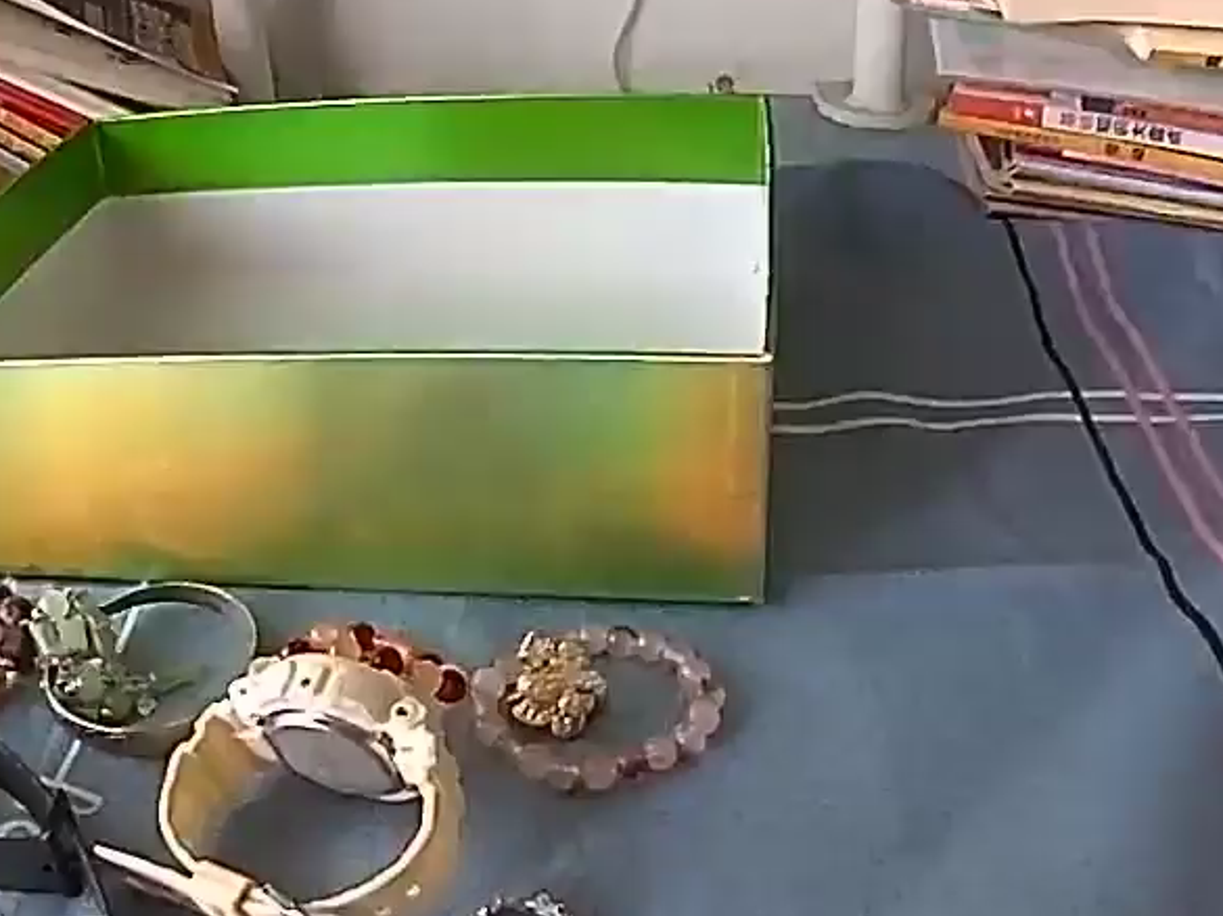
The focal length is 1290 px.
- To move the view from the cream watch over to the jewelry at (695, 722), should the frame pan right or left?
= right
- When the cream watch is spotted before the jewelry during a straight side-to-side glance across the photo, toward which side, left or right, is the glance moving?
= right
